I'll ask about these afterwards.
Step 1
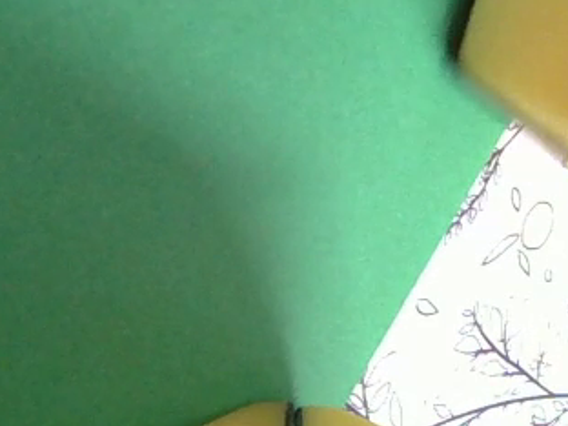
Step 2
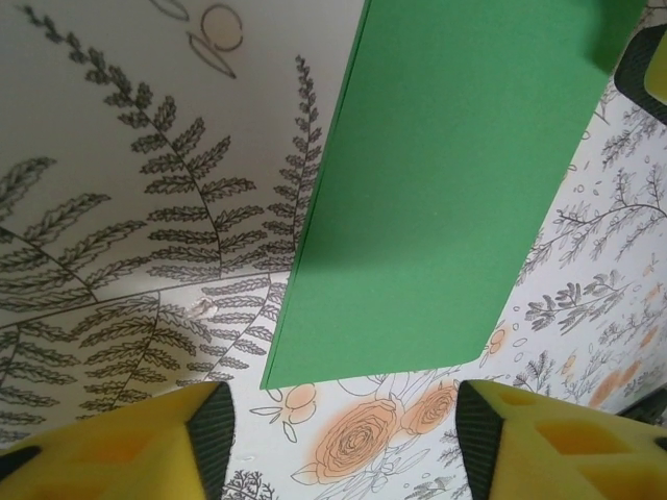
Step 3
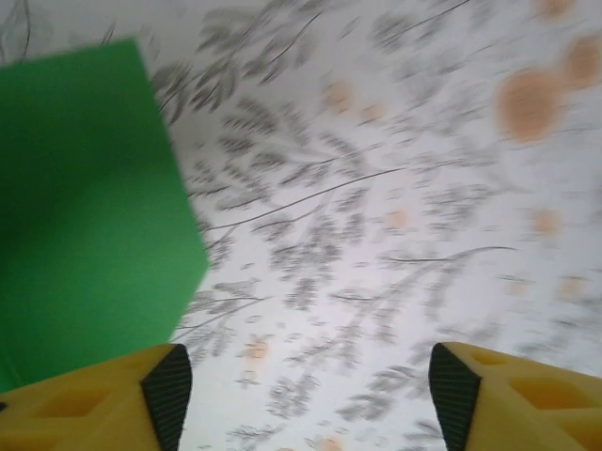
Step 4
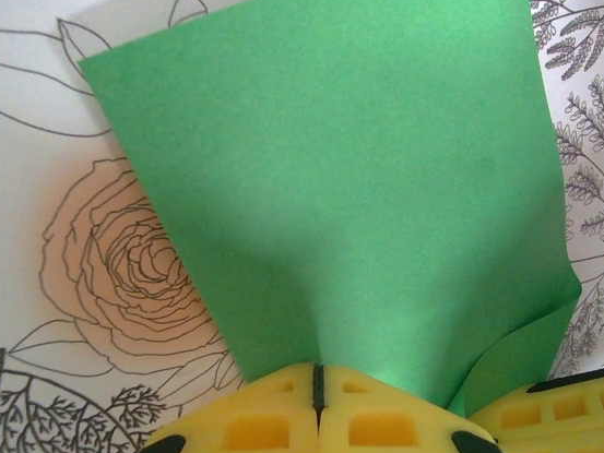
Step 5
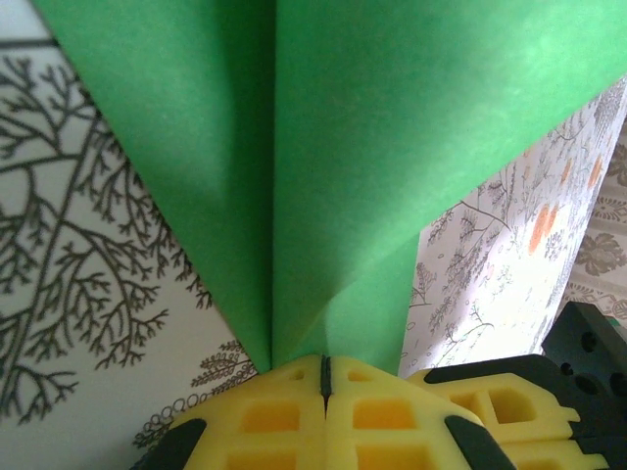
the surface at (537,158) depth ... 20.5 centimetres
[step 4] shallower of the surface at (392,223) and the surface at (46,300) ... the surface at (46,300)
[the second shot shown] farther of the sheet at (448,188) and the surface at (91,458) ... the sheet at (448,188)
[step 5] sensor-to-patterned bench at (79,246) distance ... 4.6 centimetres
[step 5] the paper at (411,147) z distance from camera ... 5.5 centimetres
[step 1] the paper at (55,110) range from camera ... 6.7 centimetres
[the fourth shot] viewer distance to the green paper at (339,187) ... 8.6 centimetres
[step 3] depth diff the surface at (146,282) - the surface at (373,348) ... -3.1 centimetres
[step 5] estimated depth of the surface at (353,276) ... 6.9 centimetres
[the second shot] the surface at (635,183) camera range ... 18.6 centimetres
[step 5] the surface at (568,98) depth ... 5.2 centimetres
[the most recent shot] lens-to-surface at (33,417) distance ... 4.8 centimetres
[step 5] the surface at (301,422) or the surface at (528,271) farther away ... the surface at (528,271)
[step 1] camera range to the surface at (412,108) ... 9.4 centimetres
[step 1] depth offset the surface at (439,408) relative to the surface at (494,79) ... 3.0 centimetres
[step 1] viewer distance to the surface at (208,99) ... 7.6 centimetres
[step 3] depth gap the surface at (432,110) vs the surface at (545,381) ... 11.4 centimetres
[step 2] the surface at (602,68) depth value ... 13.4 centimetres
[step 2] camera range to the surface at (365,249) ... 11.2 centimetres
